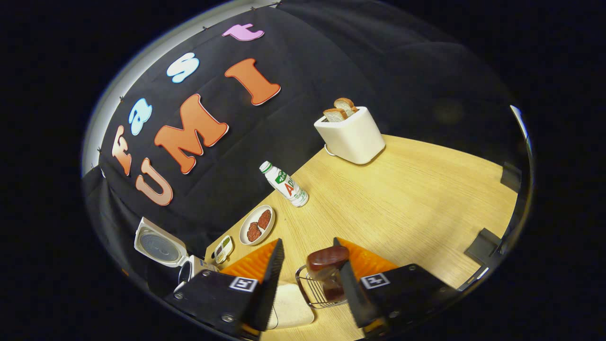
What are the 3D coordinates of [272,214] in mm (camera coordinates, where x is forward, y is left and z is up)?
(511, 119, -168)

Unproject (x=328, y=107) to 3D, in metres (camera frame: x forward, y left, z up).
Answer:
(0.761, -0.122, 0.412)

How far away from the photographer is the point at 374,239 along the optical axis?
24.2 cm

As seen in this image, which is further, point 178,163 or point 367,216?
point 178,163

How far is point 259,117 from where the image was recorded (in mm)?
677

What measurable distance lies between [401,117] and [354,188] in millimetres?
705

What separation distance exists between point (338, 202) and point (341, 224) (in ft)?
0.257

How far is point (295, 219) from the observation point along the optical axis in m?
0.450

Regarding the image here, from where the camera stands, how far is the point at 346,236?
29.0 centimetres

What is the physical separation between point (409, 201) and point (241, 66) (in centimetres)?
91.3

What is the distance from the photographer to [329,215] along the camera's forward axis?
372 millimetres

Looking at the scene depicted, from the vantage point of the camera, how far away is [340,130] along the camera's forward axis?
372 mm

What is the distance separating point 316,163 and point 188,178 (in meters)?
0.703

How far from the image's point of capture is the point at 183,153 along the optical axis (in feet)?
1.975

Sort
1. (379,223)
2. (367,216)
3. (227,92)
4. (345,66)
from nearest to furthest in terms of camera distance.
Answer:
1. (379,223)
2. (367,216)
3. (227,92)
4. (345,66)

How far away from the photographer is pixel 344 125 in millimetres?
357

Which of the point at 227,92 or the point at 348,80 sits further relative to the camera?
the point at 348,80
